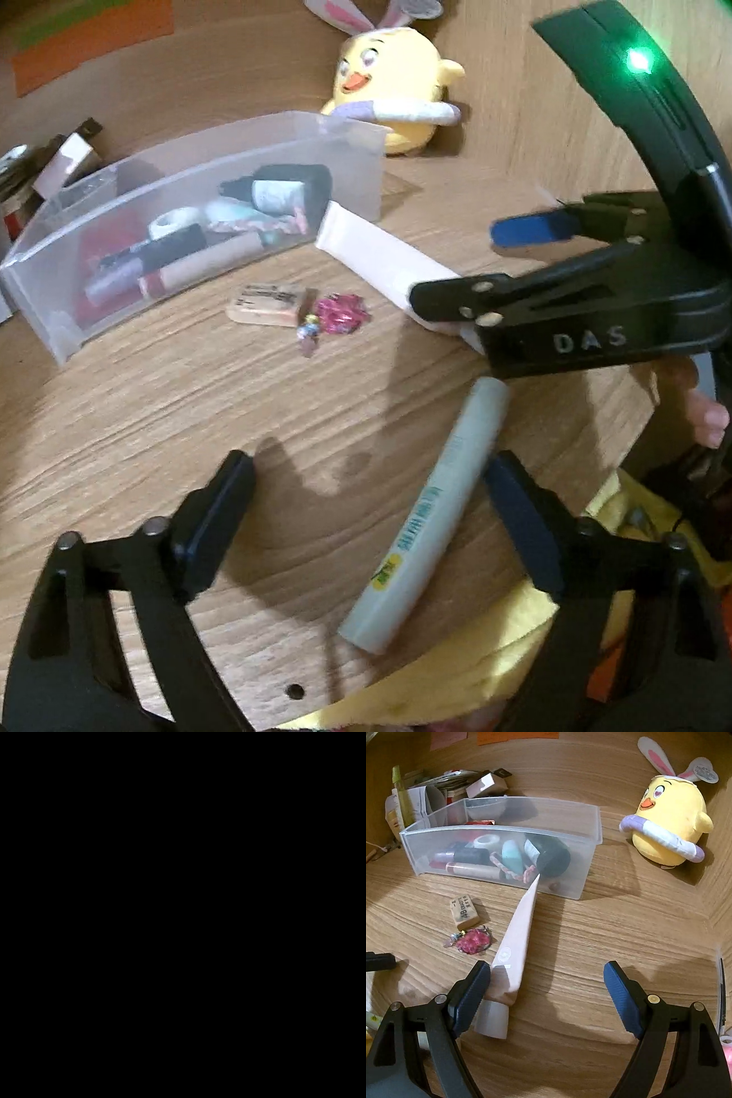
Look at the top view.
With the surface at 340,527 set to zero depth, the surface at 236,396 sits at 1.4 inches.
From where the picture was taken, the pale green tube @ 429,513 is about 3.9 inches away.
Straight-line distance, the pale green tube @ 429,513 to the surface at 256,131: 13.6 inches.
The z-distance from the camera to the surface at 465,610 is 3.5 inches.
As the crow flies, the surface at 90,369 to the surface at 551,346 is 8.7 inches.
